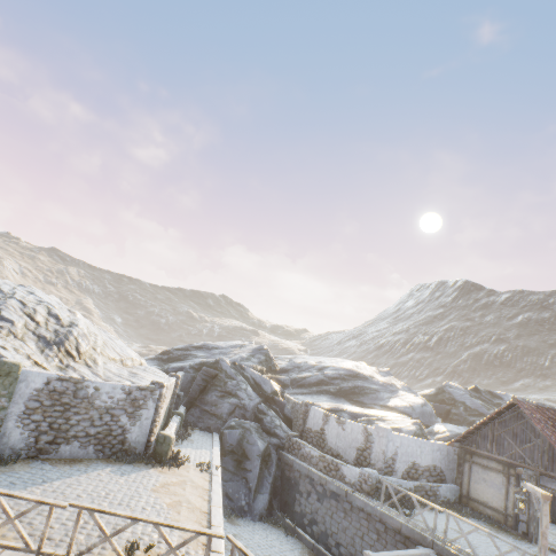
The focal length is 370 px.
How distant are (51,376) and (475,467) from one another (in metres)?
20.6

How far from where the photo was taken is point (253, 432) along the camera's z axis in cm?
2260

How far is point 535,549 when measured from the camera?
16.0 metres

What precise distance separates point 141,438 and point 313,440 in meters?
11.2

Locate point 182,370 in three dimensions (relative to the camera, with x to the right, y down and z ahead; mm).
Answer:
(-7692, 7547, 28820)

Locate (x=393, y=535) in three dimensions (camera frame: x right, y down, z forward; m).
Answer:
(4.80, 10.88, 15.61)

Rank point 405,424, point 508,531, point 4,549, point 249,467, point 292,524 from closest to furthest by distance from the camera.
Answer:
point 4,549 < point 508,531 < point 292,524 < point 249,467 < point 405,424

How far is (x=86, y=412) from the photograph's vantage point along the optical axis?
1382 centimetres

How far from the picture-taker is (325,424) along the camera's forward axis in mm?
22147

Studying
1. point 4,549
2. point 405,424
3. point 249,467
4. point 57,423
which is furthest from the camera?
point 405,424

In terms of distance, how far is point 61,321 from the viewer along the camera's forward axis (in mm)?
22117

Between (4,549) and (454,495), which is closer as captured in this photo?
(4,549)

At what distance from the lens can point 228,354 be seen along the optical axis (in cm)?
3256

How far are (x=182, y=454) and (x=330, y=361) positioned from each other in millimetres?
24449

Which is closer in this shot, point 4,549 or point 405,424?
point 4,549

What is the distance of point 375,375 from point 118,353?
81.4ft

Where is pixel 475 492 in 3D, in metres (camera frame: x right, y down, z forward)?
(9.92, 10.95, 19.19)

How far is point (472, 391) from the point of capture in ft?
128

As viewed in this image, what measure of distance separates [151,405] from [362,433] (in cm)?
1116

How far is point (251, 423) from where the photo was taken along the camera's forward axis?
2312 cm

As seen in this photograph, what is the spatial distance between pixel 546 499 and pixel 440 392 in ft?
95.7

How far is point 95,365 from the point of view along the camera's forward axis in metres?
20.7

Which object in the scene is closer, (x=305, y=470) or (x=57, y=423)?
(x=57, y=423)
